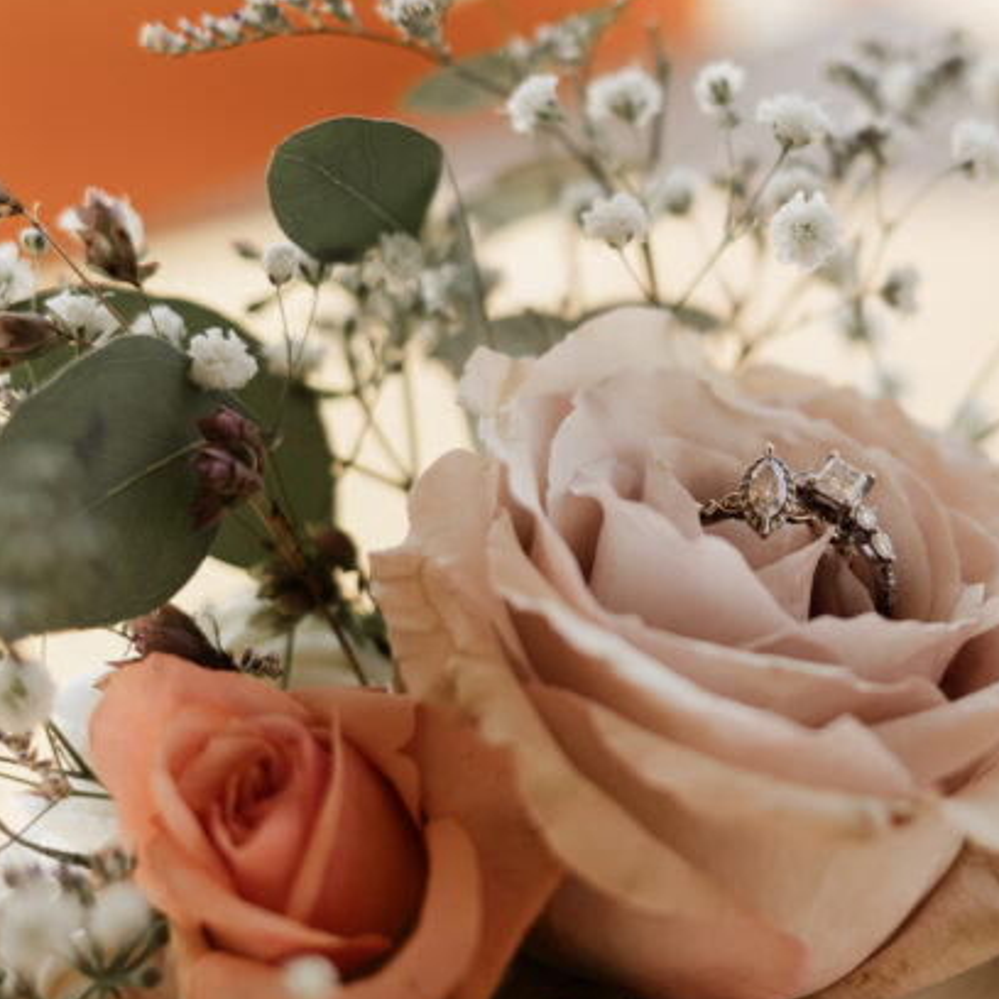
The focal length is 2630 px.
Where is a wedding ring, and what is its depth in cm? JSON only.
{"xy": [821, 510], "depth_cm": 28.9}
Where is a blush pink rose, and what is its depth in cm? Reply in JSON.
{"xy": [750, 679], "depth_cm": 26.5}
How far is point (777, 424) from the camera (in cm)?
30.3
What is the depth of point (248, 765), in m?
0.276
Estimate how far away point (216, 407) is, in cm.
30.2
